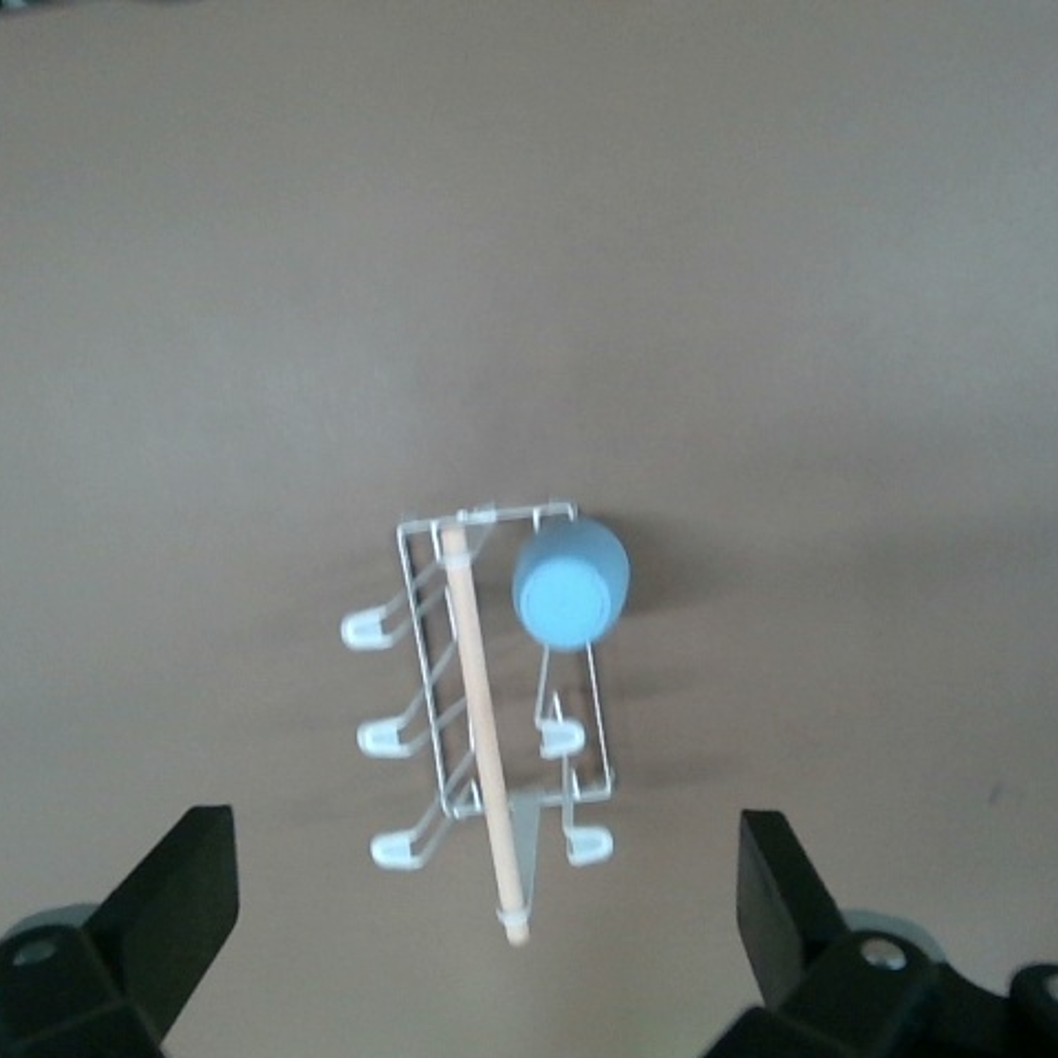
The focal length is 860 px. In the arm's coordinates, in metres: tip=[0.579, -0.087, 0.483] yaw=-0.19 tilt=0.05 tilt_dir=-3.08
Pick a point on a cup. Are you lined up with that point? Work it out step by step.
Cup: at (571, 576)
Going straight down, the gripper lands at: (551, 589)
Gap right in the image ≈ 0.013 m
Gap up in the image ≈ 0.008 m
Image right, in the arm's axes = (cos(yaw), sin(yaw)) = (cos(-0.19), sin(-0.19)) = (0.982, -0.189)
Image up, in the arm's axes = (-sin(yaw), cos(yaw)) = (0.189, 0.982)
Move = gap right * image right + gap up * image up = 0.013 * (0.982, -0.189) + 0.008 * (0.189, 0.982) = (0.014, 0.005) m
Target = tip + move = (0.579, -0.087) + (0.014, 0.005) = (0.593, -0.082) m
Length of the move = sqrt(0.014^2 + 0.005^2) = 0.015 m
Lined up (within 0.02 m)? 0.015 < 0.02, so yes
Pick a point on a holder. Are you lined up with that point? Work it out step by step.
Holder: at (481, 704)
Going straight down, the gripper lands at: (551, 589)
Gap right in the image ≈ -0.040 m
Gap up in the image ≈ -0.064 m
Image right, in the arm's axes = (cos(yaw), sin(yaw)) = (cos(-0.19), sin(-0.19)) = (0.982, -0.189)
Image up, in the arm's axes = (-sin(yaw), cos(yaw)) = (0.189, 0.982)
Move = gap right * image right + gap up * image up = -0.040 * (0.982, -0.189) + (-0.064) * (0.189, 0.982) = (-0.051, -0.055) m
Target = tip + move = (0.579, -0.087) + (-0.051, -0.055) = (0.528, -0.142) m
Length of the move = sqrt((-0.051)^2 + (-0.055)^2) = 0.075 m
Lined up (within 0.02 m)? 0.075 >= 0.02, so no
